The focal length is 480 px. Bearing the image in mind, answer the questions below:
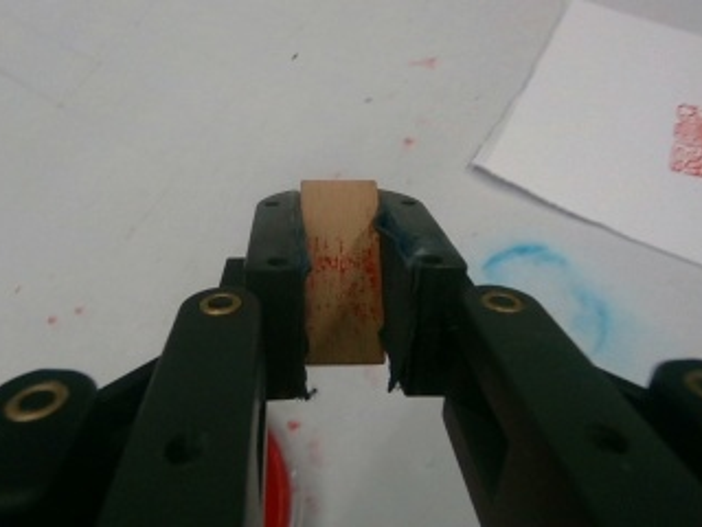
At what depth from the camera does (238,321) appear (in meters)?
0.07

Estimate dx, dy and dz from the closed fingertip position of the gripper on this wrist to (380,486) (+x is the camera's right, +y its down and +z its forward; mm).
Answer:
(14, 80, 54)

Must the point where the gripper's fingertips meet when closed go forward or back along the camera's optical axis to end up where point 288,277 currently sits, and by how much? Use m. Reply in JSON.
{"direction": "back", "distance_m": 0.027}

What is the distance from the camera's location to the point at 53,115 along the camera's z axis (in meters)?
0.23

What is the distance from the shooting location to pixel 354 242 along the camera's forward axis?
105 millimetres

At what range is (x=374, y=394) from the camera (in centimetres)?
17.2

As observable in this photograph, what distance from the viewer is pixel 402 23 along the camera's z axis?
23.1 cm

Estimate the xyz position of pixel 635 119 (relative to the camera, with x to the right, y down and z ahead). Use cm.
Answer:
(11.6, -5.9, 20.4)

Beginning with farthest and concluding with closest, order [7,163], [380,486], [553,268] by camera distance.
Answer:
[7,163] → [553,268] → [380,486]

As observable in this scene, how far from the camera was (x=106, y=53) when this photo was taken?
9.41 inches

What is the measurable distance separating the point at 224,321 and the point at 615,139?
0.19 m

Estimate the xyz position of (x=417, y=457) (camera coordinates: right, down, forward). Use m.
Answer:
(0.022, 0.066, 0.164)

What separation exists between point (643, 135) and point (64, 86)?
0.886 feet

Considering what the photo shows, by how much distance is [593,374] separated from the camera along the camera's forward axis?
0.07m

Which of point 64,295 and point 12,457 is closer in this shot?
point 12,457

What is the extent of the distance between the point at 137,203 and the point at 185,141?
0.04 metres

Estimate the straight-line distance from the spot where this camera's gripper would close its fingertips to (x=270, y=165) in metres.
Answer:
0.11

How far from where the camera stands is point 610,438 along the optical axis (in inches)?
2.24

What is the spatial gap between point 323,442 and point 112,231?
0.13m

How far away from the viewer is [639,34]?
21.9cm

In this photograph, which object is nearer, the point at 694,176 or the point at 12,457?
the point at 12,457

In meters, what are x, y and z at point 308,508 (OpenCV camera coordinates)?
(-0.015, 0.083, 0.159)

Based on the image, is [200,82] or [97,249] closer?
[97,249]

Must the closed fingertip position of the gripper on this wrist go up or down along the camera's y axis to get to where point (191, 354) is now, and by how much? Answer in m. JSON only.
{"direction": "down", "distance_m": 0.017}

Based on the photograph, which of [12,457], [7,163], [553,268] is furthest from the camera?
[7,163]

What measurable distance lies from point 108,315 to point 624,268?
0.659 feet

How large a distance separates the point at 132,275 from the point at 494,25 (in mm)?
199
